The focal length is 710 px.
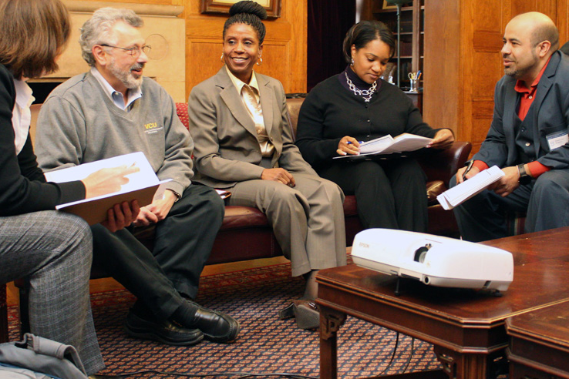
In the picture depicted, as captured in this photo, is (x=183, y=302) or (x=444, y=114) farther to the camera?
(x=444, y=114)

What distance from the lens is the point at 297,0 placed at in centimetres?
582

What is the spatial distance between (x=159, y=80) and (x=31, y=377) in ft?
12.0

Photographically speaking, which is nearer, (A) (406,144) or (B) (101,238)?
(B) (101,238)

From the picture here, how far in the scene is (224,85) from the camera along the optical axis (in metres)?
3.06

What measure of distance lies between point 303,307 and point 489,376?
4.03ft

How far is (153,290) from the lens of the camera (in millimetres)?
2392

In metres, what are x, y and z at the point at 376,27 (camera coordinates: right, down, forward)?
(0.43, -0.75, 3.26)

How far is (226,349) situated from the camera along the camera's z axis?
2.45m

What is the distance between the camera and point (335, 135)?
3.32 meters

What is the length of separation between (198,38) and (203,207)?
9.70 feet

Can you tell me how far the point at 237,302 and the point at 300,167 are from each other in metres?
0.64

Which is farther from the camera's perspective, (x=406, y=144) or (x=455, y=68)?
(x=455, y=68)

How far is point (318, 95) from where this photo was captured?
3350 millimetres

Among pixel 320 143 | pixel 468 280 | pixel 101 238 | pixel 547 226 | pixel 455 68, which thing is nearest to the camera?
pixel 468 280

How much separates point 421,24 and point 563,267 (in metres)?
7.62

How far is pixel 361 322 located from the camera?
269 centimetres

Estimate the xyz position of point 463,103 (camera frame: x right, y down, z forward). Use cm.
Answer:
(179, -86, 702)

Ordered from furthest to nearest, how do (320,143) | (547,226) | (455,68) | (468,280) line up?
(455,68) → (320,143) → (547,226) → (468,280)

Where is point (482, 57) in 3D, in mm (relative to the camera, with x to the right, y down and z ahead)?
(2002, -1338, 7100)

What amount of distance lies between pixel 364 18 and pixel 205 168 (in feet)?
23.9

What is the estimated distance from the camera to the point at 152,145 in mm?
2677

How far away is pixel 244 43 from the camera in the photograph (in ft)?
10.1
